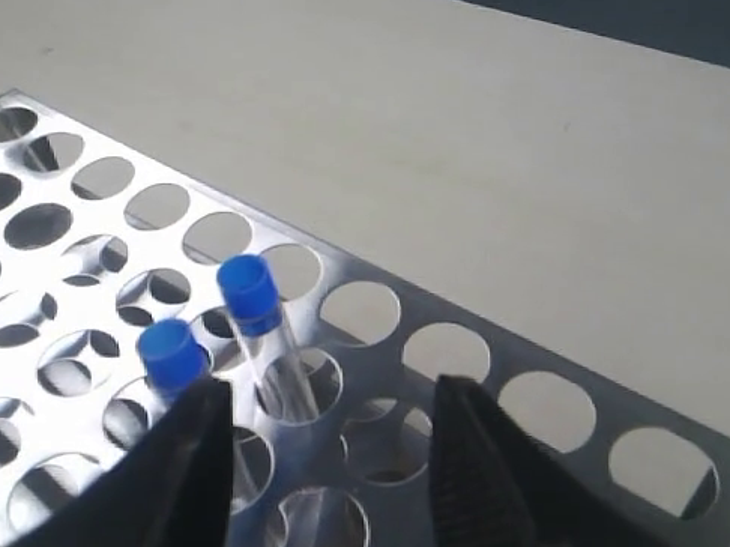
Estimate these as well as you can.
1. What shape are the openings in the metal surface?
Round
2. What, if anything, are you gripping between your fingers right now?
Nothing
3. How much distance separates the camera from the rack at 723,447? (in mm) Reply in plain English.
174 mm from the camera.
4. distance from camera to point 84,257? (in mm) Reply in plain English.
About 223 mm from the camera.
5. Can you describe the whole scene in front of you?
A shiny metal rack with rows of holes sits on a pale, light-coloured surface. Two clear tubes with blue caps stand in the rack, while many of the other holes look empty. The dark fingers of my gripper are visible at the bottom of the view.
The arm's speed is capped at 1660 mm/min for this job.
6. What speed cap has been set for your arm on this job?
1660 mm/min
